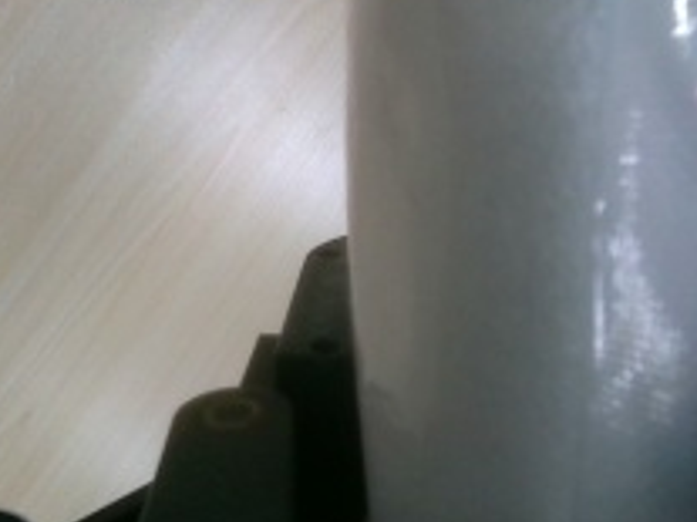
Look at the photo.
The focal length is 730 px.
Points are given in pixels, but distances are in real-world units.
Straight-line distance, pixel (x=75, y=405) to pixel (x=294, y=31): 207 millimeters.
Pixel (x=587, y=466) lies at roughly 63 millimeters from the camera.
The distance between the lens and pixel (x=318, y=176) is 440 millimeters.
A string stretched from pixel (x=648, y=58) to pixel (x=234, y=207) would measure 324 millimeters.
